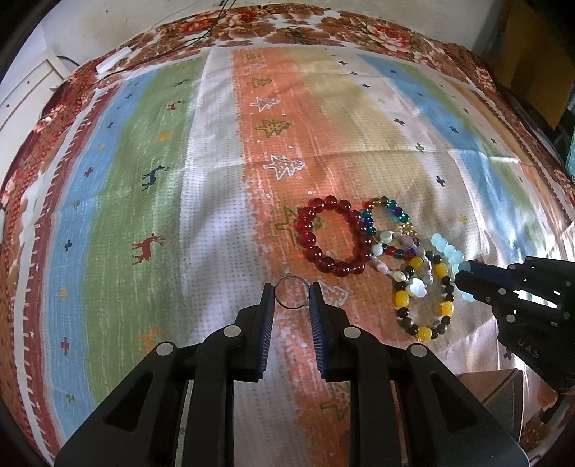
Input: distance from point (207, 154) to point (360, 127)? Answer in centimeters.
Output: 19.4
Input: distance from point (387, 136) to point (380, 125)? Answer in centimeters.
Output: 2.4
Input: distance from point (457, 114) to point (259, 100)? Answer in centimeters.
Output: 43.3
